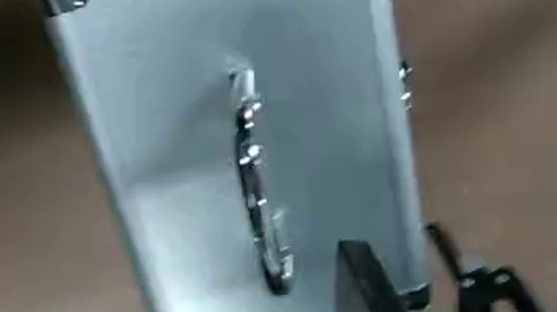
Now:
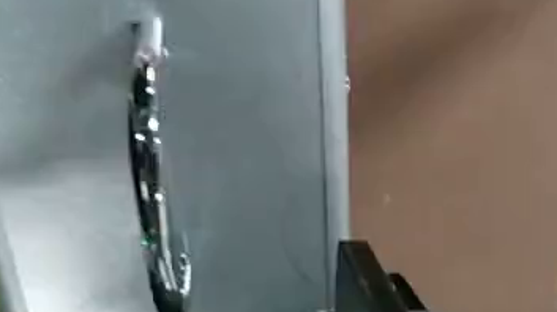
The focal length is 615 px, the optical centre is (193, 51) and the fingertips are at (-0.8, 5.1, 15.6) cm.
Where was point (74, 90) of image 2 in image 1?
[192, 125]
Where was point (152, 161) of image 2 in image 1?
[255, 178]
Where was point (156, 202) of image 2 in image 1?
[260, 209]
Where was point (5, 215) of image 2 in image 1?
[145, 223]
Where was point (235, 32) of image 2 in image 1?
[311, 70]
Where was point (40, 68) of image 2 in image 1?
[165, 111]
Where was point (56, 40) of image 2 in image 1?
[174, 89]
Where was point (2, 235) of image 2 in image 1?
[144, 238]
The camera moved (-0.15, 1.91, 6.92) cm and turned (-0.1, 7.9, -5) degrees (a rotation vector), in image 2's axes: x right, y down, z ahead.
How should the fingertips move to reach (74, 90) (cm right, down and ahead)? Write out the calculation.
Same point in image 1: (192, 125)
Lens distortion: small
With the camera's turn undone = (192, 125) rotated by (0.1, -7.9, 5) degrees = (100, 121)
Shift in y = 121 − 90 = 31 px
Pixels from centre = 121 − 51 = 70 px
Depth = (focal length × move down − pixels from centre × move ahead) ÷ shift = (615 × 1.91 − 70 × 6.92) ÷ 31 = (1174.65 − 484.4) ÷ 31 = 690.25 ÷ 31 = 22.3 cm
Right of the camera = (x − centre x) × depth ÷ focal length = (74 − 193) × 22.3 ÷ 615 = -4.3 cm
Down from the camera = (y − centre y) × depth ÷ focal length = (90 − 51) × 22.3 ÷ 615 = 1.4 cm
Offset = (right, down, depth) − fingertips = (-4.3, 1.4, 22.3) − (-0.8, 5.1, 15.6) = (-3.5, -3.7, 6.7) cm
Between the fingers? no
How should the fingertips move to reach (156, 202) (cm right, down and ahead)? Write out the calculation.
Same point in image 1: (260, 209)
Lens distortion: small
With the camera's turn undone = (260, 209) rotated by (0.1, -7.9, 5) degrees = (161, 209)
Shift in y = 209 − 202 = 7 px, too small to triangulate
Estimated depth ≈ 21.6 cm
Right of the camera = (x − centre x) × depth ÷ focal length = (156 − 193) × 21.6 ÷ 615 = -1.3 cm
Down from the camera = (y − centre y) × depth ÷ focal length = (202 − 51) × 21.6 ÷ 615 = 5.3 cm
Offset = (right, down, depth) − fingertips = (-1.3, 5.3, 21.6) − (-0.8, 5.1, 15.6) = (-0.5, 0.2, 6.0) cm
Between the fingers? no
